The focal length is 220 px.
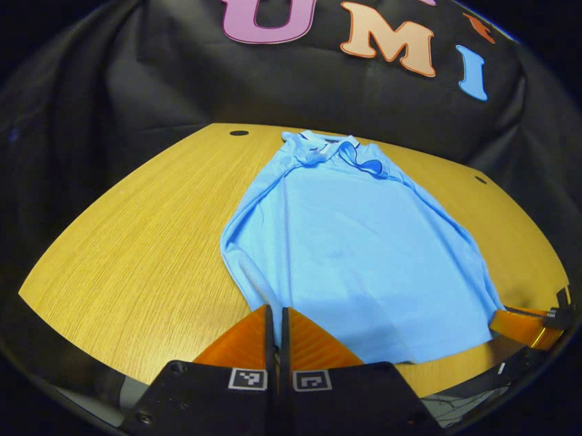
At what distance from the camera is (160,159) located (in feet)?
1.267

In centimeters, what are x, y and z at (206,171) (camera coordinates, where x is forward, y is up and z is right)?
(34.8, 9.1, -14.3)

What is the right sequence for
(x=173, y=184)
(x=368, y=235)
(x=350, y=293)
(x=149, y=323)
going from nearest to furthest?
(x=149, y=323)
(x=350, y=293)
(x=368, y=235)
(x=173, y=184)

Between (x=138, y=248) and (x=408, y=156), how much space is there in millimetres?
678

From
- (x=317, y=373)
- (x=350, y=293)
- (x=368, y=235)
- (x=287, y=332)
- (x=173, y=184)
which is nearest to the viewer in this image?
(x=317, y=373)

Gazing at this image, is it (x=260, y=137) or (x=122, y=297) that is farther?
(x=260, y=137)

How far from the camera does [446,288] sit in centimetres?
18.7

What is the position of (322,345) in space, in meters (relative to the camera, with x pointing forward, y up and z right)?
(0.097, -0.076, 0.018)

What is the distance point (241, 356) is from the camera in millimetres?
84

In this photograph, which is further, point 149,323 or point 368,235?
point 368,235

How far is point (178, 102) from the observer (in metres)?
0.548

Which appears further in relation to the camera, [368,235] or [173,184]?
[173,184]

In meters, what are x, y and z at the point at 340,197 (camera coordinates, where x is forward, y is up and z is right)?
(0.317, 0.034, 0.073)

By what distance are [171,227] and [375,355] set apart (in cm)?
25.4

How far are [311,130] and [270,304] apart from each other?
635 mm

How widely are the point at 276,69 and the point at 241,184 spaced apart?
1.592 feet

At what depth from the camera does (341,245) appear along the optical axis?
0.235 metres

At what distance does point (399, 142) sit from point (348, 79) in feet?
0.984

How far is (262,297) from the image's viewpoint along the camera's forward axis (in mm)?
162

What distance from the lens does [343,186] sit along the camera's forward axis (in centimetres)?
34.8

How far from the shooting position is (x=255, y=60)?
0.487m

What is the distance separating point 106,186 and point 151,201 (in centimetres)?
65.0

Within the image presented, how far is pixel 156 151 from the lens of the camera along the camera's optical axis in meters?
0.636
